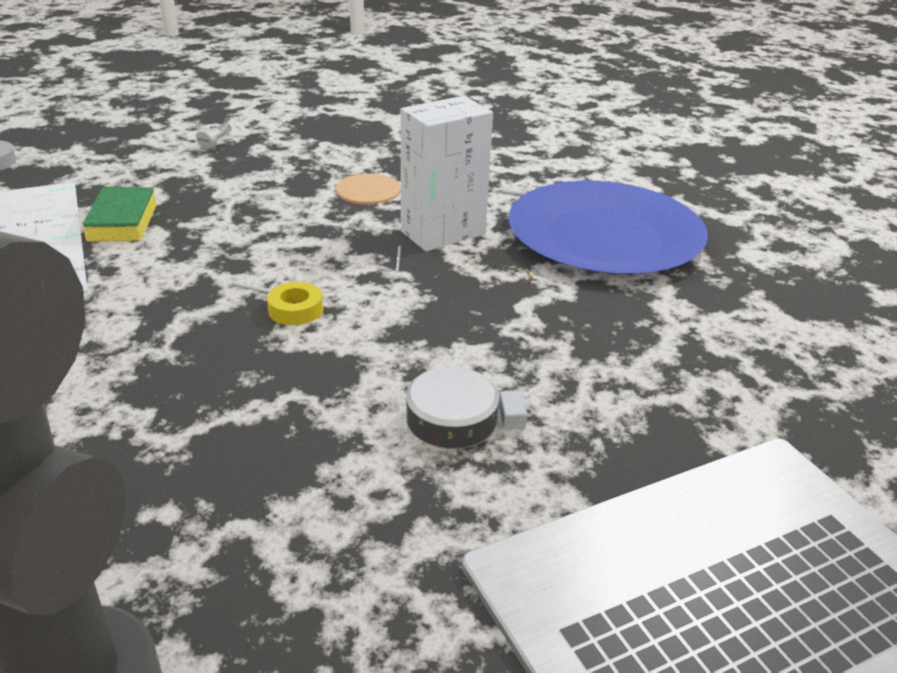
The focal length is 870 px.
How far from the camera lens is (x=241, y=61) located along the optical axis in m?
1.65

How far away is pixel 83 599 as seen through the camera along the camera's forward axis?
1.639 feet

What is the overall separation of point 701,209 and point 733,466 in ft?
1.74

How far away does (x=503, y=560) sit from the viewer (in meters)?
0.66

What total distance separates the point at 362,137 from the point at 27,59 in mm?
734

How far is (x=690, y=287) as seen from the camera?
1.02 m

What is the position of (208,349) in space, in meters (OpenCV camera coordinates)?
(-0.247, 0.013, 0.896)

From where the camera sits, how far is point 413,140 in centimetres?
101.9

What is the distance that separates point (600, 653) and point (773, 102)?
4.072 ft

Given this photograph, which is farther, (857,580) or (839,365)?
(839,365)

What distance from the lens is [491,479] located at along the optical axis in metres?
0.75

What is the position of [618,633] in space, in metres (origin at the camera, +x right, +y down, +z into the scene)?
(0.120, 0.210, 0.614)

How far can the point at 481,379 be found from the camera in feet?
2.66

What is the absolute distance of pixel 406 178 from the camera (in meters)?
1.06

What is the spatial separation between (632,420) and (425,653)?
1.049ft

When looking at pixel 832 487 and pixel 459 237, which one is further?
pixel 459 237

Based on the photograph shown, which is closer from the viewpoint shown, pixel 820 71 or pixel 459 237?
pixel 459 237
